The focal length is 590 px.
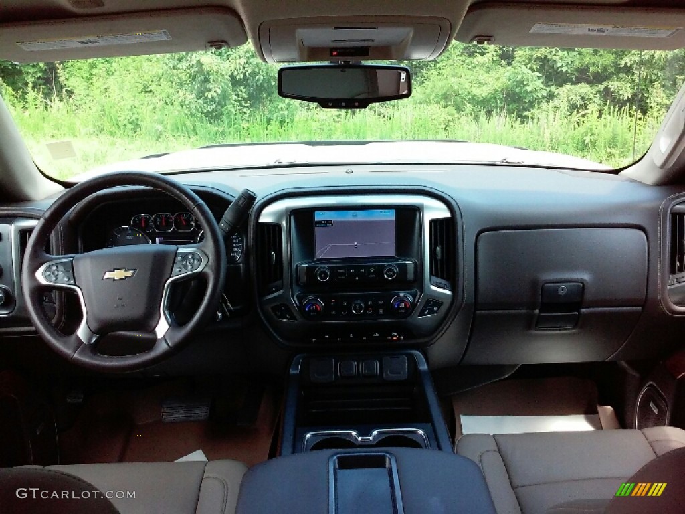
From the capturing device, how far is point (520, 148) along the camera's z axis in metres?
2.92

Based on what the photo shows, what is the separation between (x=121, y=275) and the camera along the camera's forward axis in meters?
2.00

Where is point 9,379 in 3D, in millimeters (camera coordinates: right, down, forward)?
(-1565, 576, 2756)

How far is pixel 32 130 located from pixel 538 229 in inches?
90.3

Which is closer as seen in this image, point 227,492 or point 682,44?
point 227,492

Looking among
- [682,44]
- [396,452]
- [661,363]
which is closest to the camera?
[396,452]

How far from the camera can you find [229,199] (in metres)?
2.43

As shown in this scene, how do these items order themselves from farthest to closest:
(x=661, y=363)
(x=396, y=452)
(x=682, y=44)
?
1. (x=661, y=363)
2. (x=682, y=44)
3. (x=396, y=452)

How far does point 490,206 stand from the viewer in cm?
254

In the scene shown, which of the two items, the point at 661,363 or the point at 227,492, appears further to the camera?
the point at 661,363

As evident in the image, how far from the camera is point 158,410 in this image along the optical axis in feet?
10.4

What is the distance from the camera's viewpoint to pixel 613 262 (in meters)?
2.57

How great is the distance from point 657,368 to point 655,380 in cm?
6

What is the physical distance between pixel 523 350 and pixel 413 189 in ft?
3.19

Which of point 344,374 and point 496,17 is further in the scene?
point 344,374

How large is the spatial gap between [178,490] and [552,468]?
1206 millimetres

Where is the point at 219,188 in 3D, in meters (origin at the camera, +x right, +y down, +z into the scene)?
(-0.51, -0.29, 2.46)

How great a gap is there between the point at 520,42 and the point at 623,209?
0.86 meters

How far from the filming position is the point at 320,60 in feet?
7.32

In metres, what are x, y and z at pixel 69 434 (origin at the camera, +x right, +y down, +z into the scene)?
(-1.42, 0.93, 3.07)

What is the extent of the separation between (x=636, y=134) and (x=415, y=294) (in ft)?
4.31

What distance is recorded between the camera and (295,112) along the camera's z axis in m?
2.57

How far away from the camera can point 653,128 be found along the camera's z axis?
2.75m
